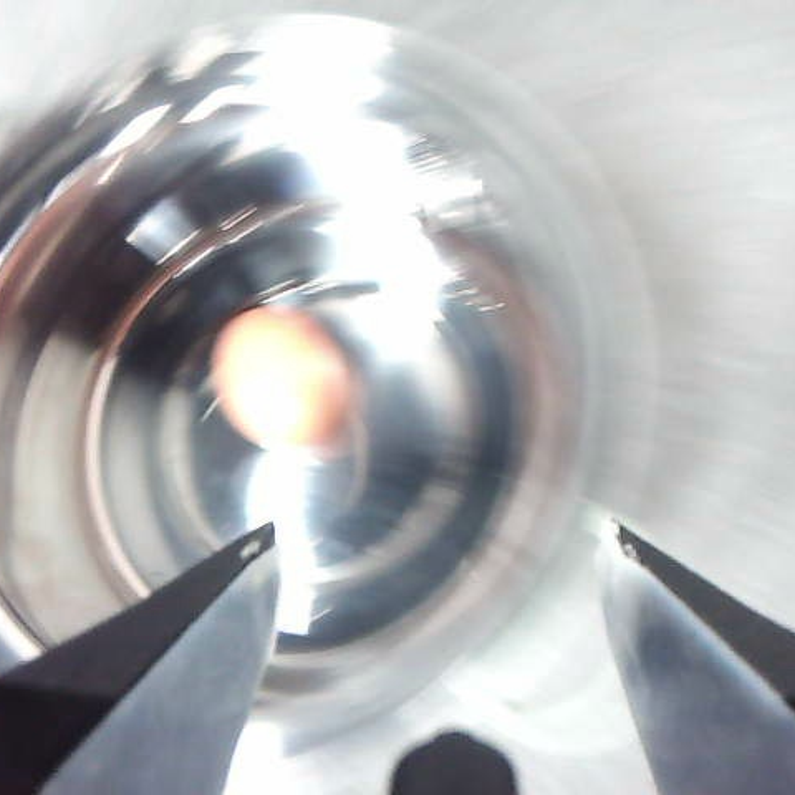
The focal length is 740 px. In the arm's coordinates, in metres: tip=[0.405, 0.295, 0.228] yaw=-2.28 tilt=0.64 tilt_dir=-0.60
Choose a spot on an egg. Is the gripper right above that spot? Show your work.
Egg: at (284, 378)
Going straight down, the gripper lands at: (474, 575)
Gap right in the picture ≈ -0.068 m
Gap up in the picture ≈ 0.067 m
Picture right, in the arm's axes = (cos(yaw), sin(yaw)) = (cos(-2.28), sin(-2.28)) = (-0.651, -0.759)
Picture up, in the arm's axes = (-sin(yaw), cos(yaw)) = (0.759, -0.651)
Move = gap right * picture right + gap up * picture up = -0.068 * (-0.651, -0.759) + 0.067 * (0.759, -0.651) = (0.095, 0.008) m
Goal = tip + move = (0.405, 0.295) + (0.095, 0.008) = (0.500, 0.303) m
Distance to move = sqrt(0.095^2 + 0.008^2) = 0.095 m
Lined up (within 0.02 m)? 0.095 >= 0.02, so no
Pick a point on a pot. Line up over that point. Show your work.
Pot: at (65, 332)
Going straight down, the gripper lands at: (474, 575)
Gap right in the picture ≈ -0.152 m
Gap up in the picture ≈ 0.085 m
Picture right, in the arm's axes = (cos(yaw), sin(yaw)) = (cos(-2.28), sin(-2.28)) = (-0.651, -0.759)
Picture up, in the arm's axes = (-sin(yaw), cos(yaw)) = (0.759, -0.651)
Move = gap right * picture right + gap up * picture up = -0.152 * (-0.651, -0.759) + 0.085 * (0.759, -0.651) = (0.163, 0.060) m
Goal = tip + move = (0.405, 0.295) + (0.163, 0.060) = (0.568, 0.355) m
Distance to move = sqrt(0.163^2 + 0.060^2) = 0.174 m
Lined up to begin with (within 0.02 m)? 0.174 >= 0.02, so no
